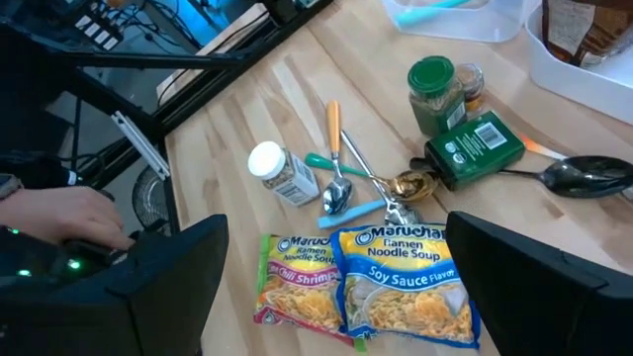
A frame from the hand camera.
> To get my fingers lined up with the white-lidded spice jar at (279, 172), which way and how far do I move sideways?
left: 2.1 inches
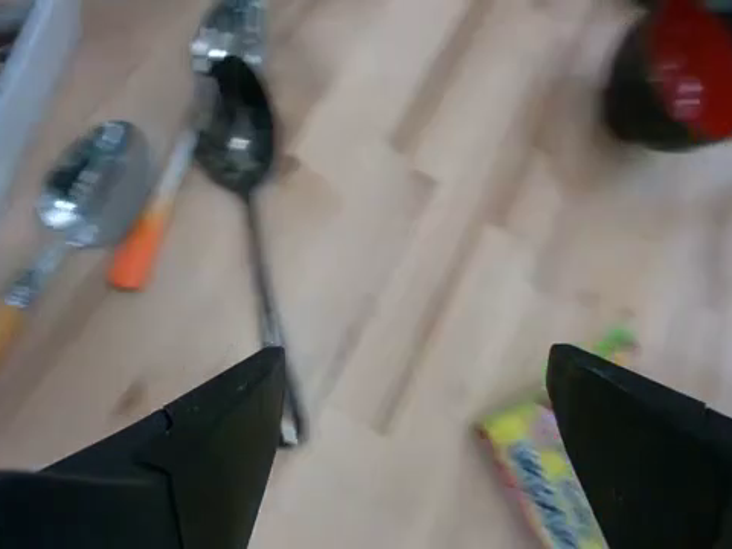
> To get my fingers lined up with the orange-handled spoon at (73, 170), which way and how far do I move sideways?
left: 5.8 inches
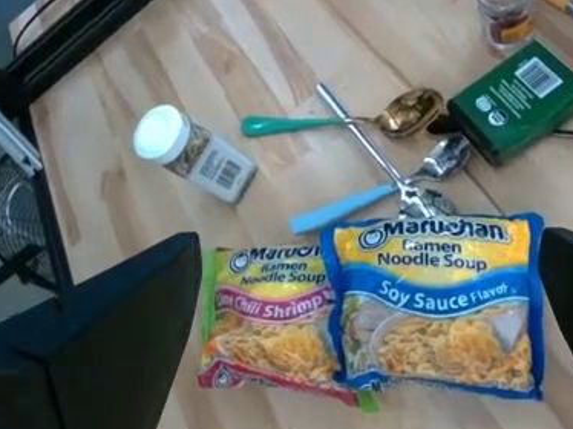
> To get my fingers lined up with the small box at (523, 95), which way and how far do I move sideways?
right: 4.8 inches
